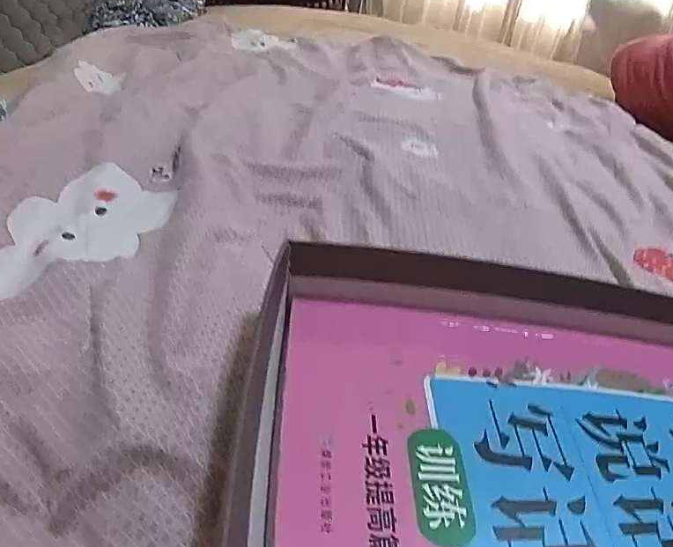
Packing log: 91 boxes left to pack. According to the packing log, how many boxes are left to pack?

91 boxes

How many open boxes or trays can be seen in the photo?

There is one open box or tray.

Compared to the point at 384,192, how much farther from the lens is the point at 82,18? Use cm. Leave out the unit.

66.2

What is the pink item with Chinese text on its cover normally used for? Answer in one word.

Learning

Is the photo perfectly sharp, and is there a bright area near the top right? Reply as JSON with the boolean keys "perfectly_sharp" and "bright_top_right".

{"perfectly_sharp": false, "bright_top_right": true}

